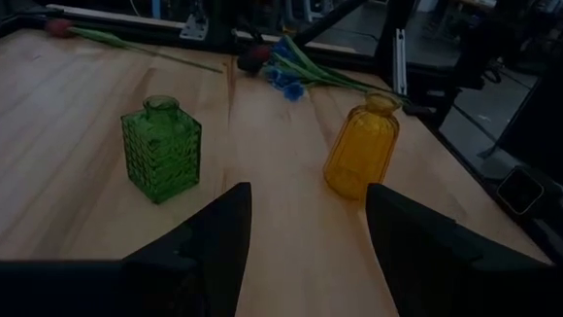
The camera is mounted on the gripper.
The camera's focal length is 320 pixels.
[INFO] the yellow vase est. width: 58 mm
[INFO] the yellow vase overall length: 115 mm
